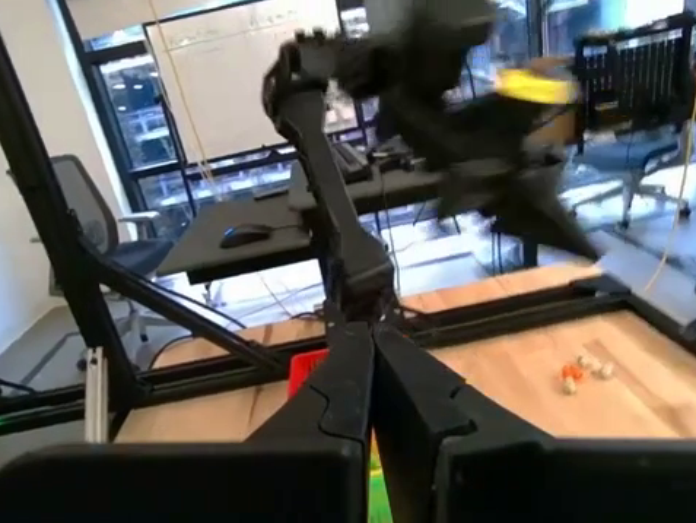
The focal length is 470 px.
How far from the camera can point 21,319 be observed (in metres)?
3.046

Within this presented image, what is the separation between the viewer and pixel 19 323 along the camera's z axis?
3023mm

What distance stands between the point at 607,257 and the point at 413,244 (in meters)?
1.267

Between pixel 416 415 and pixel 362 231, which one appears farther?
pixel 362 231

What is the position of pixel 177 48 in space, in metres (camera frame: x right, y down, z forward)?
(-1.080, -1.343, 2.925)

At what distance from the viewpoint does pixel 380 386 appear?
0.087m

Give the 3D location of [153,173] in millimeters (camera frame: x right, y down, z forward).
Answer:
(-1464, -666, 3495)

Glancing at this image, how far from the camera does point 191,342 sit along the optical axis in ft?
2.668

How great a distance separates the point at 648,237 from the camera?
112.51 inches

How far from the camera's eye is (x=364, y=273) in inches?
24.48

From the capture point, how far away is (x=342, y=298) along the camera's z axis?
2.062 ft

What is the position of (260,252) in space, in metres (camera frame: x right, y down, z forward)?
(-0.198, -0.021, 1.058)

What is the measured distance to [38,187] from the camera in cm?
55.4

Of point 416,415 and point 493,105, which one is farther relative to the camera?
point 493,105

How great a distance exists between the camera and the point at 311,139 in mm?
625

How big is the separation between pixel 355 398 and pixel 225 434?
1.878 feet

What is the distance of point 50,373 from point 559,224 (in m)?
2.990

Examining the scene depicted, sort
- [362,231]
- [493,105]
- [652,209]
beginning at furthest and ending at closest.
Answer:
[652,209], [362,231], [493,105]

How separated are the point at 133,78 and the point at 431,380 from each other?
3.777 metres

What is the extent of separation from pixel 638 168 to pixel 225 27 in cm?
273.6

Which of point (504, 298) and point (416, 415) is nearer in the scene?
point (416, 415)

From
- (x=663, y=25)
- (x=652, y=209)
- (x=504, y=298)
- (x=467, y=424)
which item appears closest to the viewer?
(x=467, y=424)

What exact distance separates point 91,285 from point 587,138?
7.097 feet
